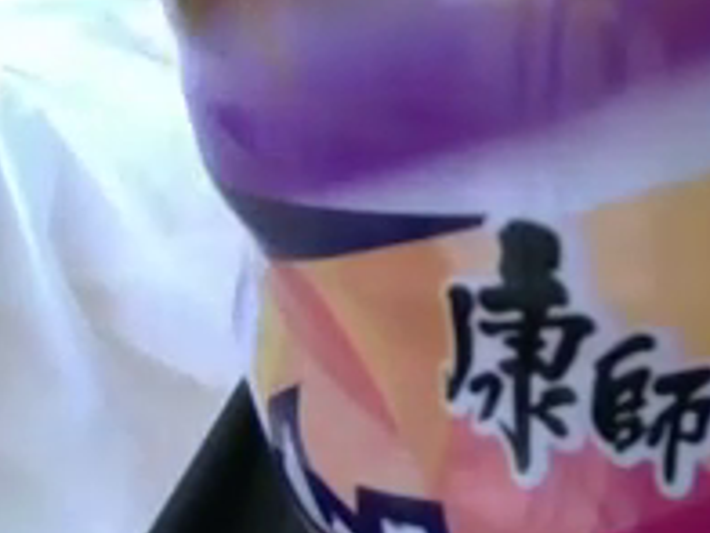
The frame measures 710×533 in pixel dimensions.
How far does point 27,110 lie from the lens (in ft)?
0.484

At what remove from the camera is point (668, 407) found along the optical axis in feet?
0.205

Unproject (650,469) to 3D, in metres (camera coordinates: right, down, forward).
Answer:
(0.017, 0.011, 0.065)

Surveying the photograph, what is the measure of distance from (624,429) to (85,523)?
5.48 inches

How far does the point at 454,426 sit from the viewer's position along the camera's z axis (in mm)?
69

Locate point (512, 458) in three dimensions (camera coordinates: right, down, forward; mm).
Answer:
(9, 11, 68)

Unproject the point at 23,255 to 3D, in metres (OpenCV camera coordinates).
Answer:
(-0.040, -0.001, 0.156)

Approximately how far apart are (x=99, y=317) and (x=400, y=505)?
9.6cm

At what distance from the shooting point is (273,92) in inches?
2.64

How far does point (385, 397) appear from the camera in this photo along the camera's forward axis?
72 mm

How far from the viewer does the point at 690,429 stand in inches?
2.47

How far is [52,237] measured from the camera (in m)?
0.155

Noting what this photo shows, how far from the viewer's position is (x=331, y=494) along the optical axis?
80 mm

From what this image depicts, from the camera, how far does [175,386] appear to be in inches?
6.79
